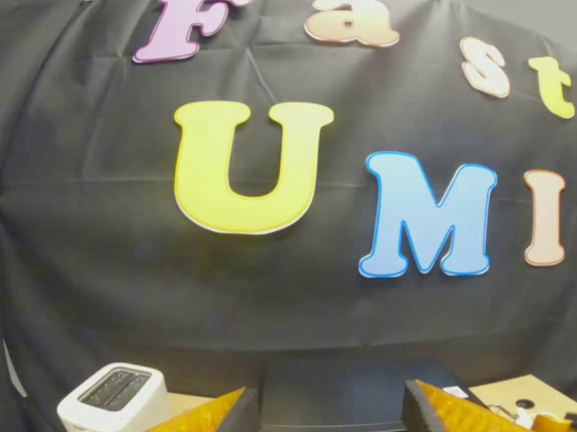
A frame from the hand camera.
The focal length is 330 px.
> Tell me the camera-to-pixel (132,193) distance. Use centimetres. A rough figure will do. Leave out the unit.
68
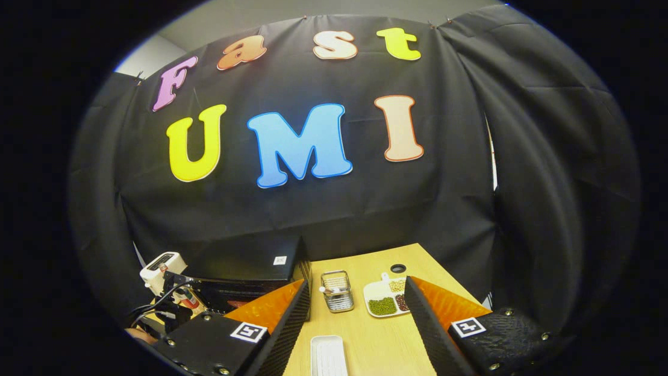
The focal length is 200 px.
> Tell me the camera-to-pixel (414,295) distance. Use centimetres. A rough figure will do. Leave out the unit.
10
